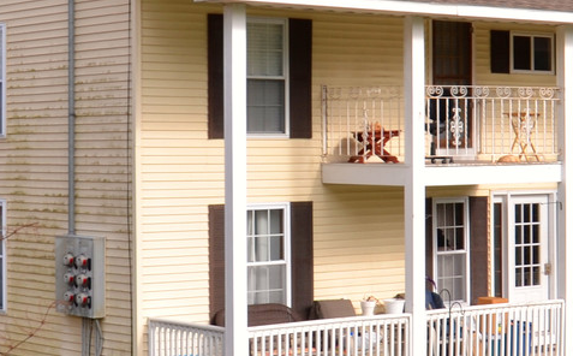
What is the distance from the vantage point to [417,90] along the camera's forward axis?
15398mm

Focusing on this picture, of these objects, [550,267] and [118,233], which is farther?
[550,267]

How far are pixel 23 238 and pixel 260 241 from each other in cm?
311

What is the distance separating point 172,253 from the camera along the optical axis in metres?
15.9

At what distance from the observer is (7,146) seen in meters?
17.6

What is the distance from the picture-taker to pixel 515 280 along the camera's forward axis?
64.6 feet

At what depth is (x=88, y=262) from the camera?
16.0 meters

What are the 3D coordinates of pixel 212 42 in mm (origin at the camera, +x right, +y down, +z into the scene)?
(-910, -1660, 16126)

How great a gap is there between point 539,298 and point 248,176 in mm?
5800

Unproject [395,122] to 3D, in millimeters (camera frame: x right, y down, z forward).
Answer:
(1505, -769, 17968)

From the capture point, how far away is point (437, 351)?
15.6 m

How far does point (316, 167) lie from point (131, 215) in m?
2.87

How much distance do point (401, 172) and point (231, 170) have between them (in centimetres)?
272

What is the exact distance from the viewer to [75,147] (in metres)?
16.4

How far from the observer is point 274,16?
55.3 feet

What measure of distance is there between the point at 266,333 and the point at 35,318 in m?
4.15

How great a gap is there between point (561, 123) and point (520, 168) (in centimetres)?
88

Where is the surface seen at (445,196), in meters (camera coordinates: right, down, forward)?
(2.30, 0.27, 18.94)

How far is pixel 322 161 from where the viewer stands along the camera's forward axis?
56.8 feet

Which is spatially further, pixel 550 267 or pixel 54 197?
pixel 550 267

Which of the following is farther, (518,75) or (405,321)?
(518,75)
